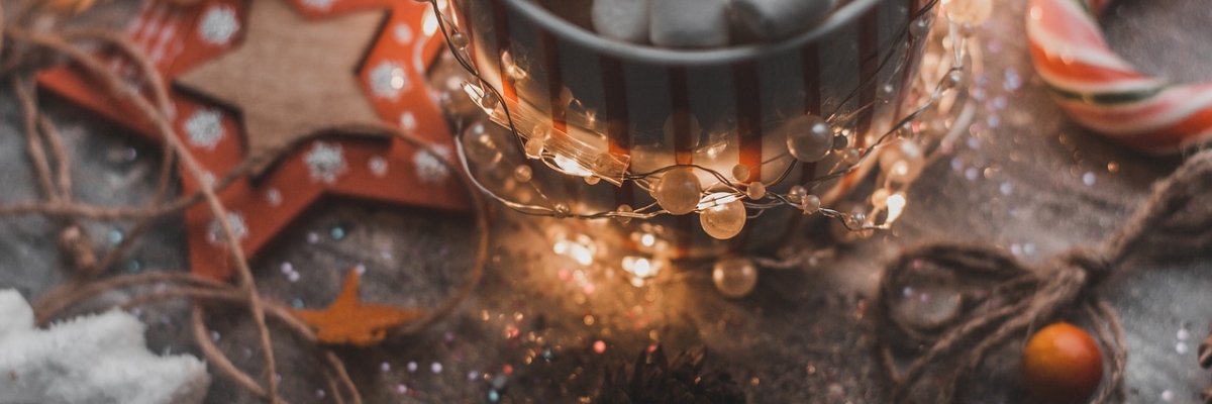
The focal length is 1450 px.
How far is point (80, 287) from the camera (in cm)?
29.1
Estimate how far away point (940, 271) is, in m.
0.288
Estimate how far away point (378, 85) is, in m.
0.310
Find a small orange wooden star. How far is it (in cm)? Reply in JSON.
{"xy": [356, 318], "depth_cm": 28.2}
